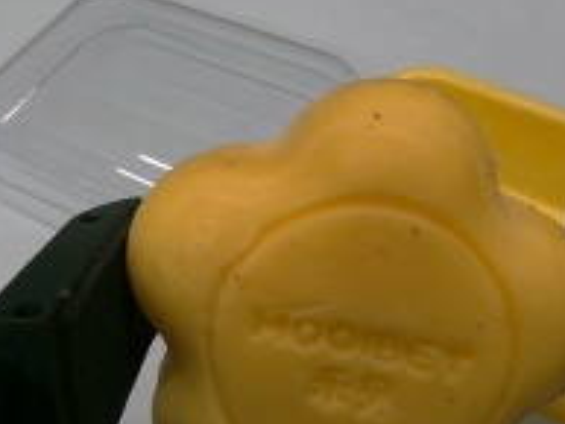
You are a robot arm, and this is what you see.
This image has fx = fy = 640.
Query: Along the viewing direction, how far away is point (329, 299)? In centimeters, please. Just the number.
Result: 7.0
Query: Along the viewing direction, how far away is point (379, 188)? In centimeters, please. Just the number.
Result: 6.7
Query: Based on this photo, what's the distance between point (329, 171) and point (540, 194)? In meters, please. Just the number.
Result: 0.160
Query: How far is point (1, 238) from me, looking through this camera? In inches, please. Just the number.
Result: 8.7
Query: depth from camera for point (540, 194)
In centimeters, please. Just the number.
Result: 20.7
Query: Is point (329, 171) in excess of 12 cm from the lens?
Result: No.
